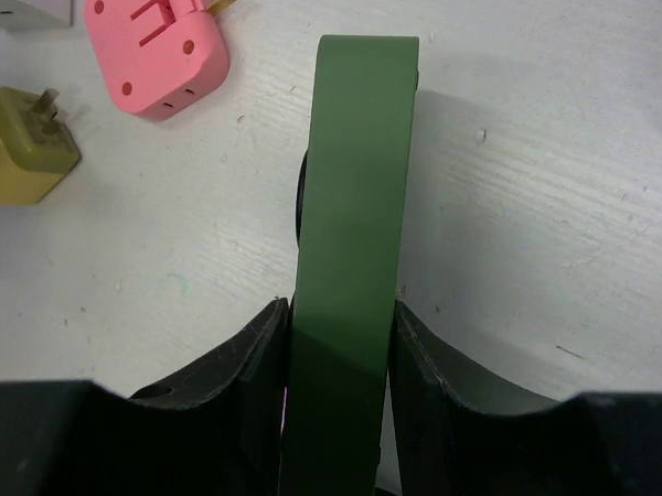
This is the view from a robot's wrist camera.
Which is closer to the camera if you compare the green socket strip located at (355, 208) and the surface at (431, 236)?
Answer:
the green socket strip located at (355, 208)
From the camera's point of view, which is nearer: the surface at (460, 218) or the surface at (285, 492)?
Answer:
the surface at (285, 492)
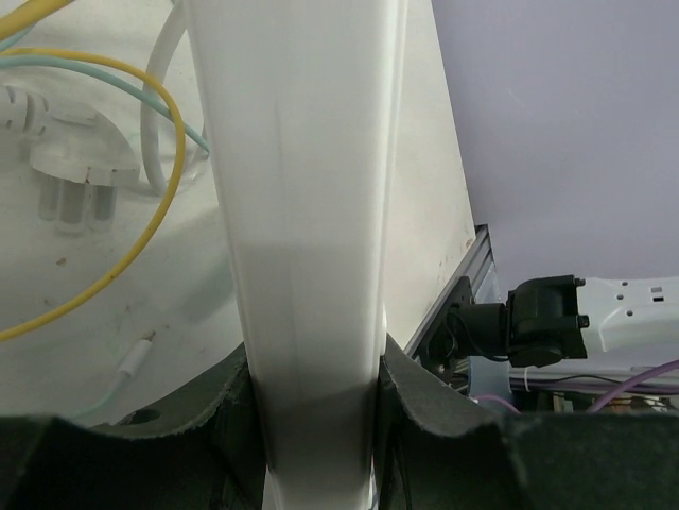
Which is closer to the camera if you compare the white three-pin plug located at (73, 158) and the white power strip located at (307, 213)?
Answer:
the white power strip
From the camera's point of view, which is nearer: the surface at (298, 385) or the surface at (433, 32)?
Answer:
the surface at (298, 385)
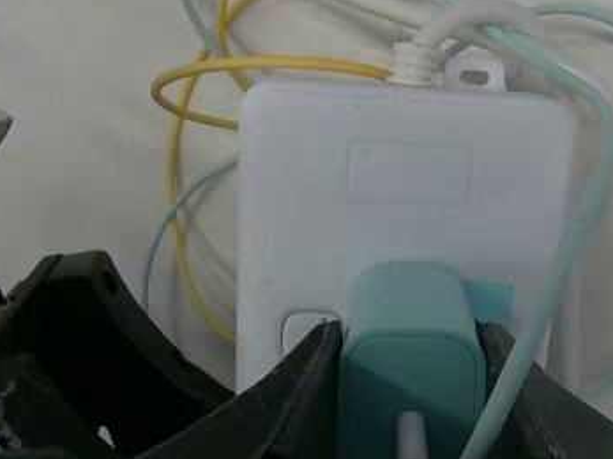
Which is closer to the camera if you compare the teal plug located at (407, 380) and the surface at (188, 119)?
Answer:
the teal plug located at (407, 380)
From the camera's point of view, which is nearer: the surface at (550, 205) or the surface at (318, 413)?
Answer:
the surface at (318, 413)
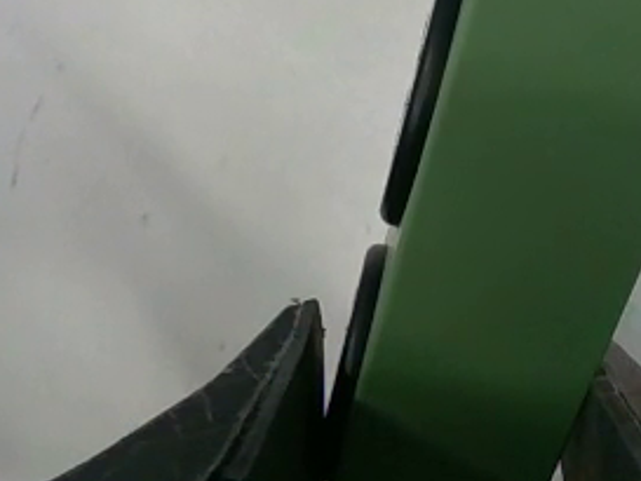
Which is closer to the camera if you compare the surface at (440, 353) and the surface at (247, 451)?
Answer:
the surface at (247, 451)
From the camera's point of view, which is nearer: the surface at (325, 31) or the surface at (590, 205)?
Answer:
the surface at (590, 205)
